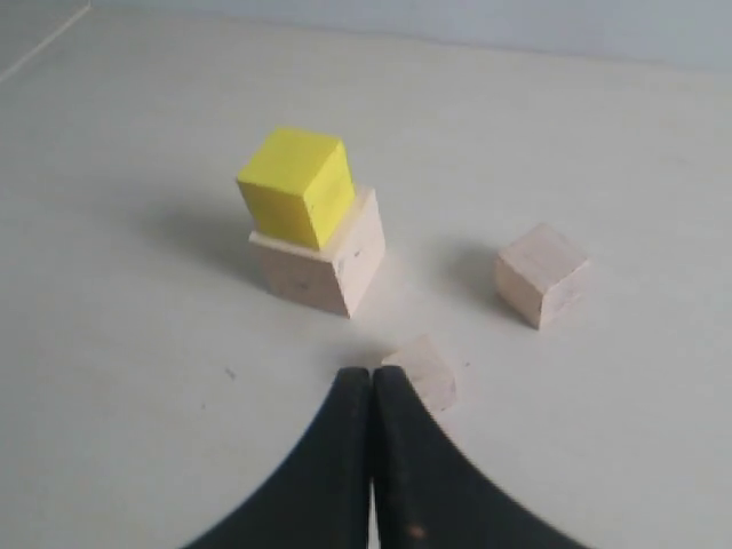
**Question:** For this image, is the spot at (165, 229) less than 1000 mm away from the camera?
**Answer:** Yes.

**Question:** Less than 300 mm between the lens and the spot at (239, 88)?
**Answer:** No.

**Question:** Which one is more distant from the lens: the spot at (486, 206) or the spot at (418, 121)?
**Answer:** The spot at (418, 121).

**Question:** Check whether the distance from the camera to the spot at (287, 363) is below 700 mm.
**Answer:** Yes.

**Question:** So how far away from us is the spot at (702, 23) in this picture in mm?
**Answer:** Approximately 565 mm.

**Question:** How far away does the spot at (41, 320) sit from the point where this was shot in mm?
**Answer:** Approximately 558 mm.

**Question:** Say how far the spot at (702, 23) is from the spot at (41, 320). Use mm.
**Answer:** Approximately 716 mm.

